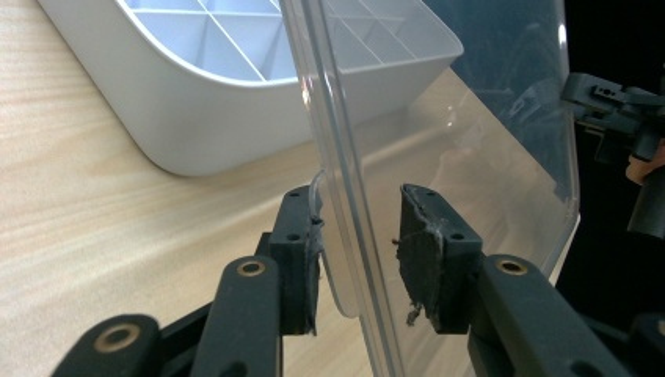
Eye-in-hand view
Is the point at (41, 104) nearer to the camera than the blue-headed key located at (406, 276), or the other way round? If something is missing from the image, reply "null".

null

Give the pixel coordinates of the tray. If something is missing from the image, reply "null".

(212, 101)

